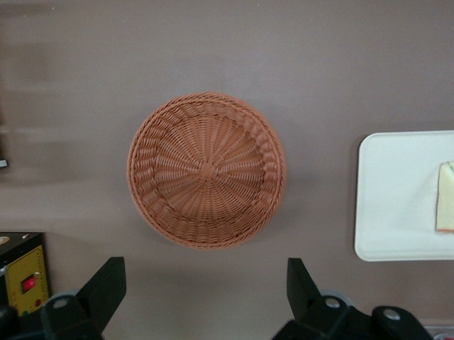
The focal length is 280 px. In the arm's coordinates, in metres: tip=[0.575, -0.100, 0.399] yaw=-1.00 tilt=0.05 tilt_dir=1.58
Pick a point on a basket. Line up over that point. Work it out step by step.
Basket: at (207, 168)
Going straight down, the gripper lands at: (230, 173)
Offset right in the picture: about -0.045 m
Offset up in the picture: about 0.010 m
Picture right, in the arm's axes = (cos(yaw), sin(yaw)) = (cos(-1.00), sin(-1.00)) = (0.540, -0.841)
Picture up, in the arm's axes = (-sin(yaw), cos(yaw)) = (0.841, 0.540)
Move = offset right * picture right + offset up * picture up = -0.045 * (0.540, -0.841) + 0.010 * (0.841, 0.540) = (-0.016, 0.043) m
Goal = tip + move = (0.575, -0.100) + (-0.016, 0.043) = (0.559, -0.057) m
Length of the move = sqrt((-0.016)^2 + 0.043^2) = 0.046 m
Lined up before the move (within 0.02 m)? 0.046 >= 0.02, so no
